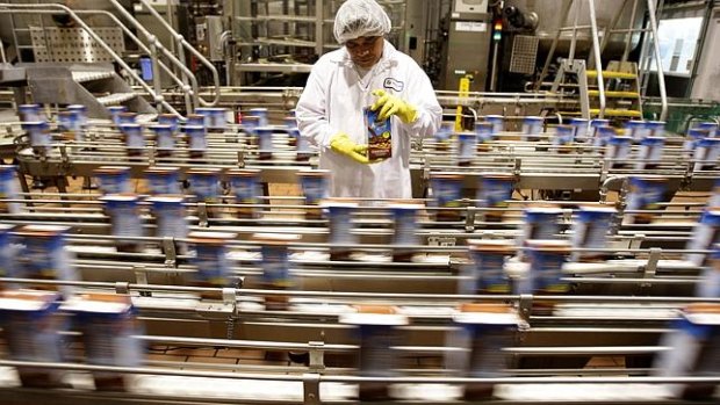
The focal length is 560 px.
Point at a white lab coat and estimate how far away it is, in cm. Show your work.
Pixel: (345, 115)
Edge pixels: (343, 46), (372, 196)
Size in pixels = sqrt((372 - 343)^2 + (196 - 46)^2) = 153 px
Actual size: about 56.9 cm
Depth = focal length * actual size / size in pixels = 560 * 56.9 / 153 = 208.3 cm
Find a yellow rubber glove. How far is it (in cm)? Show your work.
Pixel: (394, 107)
Edge pixels: (373, 94), (417, 117)
Size in pixels = sqrt((417 - 373)^2 + (117 - 94)^2) = 50 px
Actual size: about 16.7 cm
Depth = focal length * actual size / size in pixels = 560 * 16.7 / 50 = 187.0 cm
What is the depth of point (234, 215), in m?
1.68
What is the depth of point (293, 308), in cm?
126.4
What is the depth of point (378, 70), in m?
2.05
